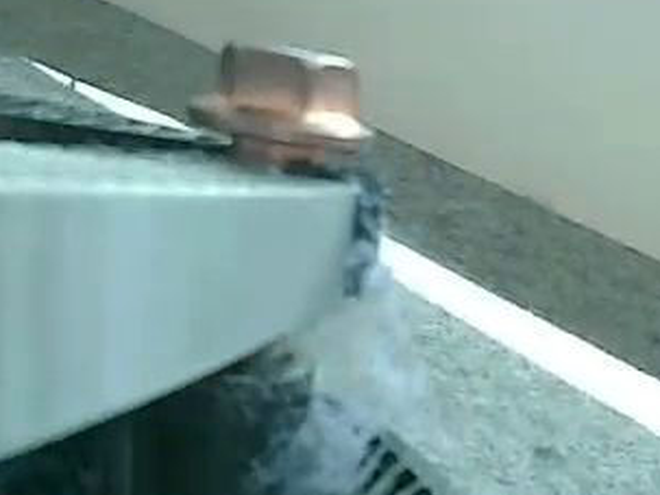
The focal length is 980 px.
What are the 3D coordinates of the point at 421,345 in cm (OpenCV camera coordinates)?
(3.5, 3.7, 37.7)

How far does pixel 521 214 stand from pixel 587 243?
0.111 ft

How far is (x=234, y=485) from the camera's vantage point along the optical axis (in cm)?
11.0

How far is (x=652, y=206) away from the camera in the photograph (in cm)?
47.8

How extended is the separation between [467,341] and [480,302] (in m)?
0.03

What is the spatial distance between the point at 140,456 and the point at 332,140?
0.04 m

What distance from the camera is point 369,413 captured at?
11.4 cm

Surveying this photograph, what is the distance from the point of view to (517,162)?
20.03 inches

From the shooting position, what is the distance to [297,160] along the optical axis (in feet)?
0.41

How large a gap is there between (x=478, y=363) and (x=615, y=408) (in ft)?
0.17

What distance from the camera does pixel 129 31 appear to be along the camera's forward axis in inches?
23.29

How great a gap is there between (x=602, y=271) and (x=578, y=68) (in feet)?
0.32

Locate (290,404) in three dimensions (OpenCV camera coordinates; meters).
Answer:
(-0.004, 0.018, 0.110)

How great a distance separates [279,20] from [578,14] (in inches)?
6.95

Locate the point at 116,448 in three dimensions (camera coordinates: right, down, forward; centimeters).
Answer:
(-2.4, 2.3, 11.2)

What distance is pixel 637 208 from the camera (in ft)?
1.58

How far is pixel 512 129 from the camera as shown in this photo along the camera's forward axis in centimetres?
50.5

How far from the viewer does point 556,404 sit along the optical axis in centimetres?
36.4
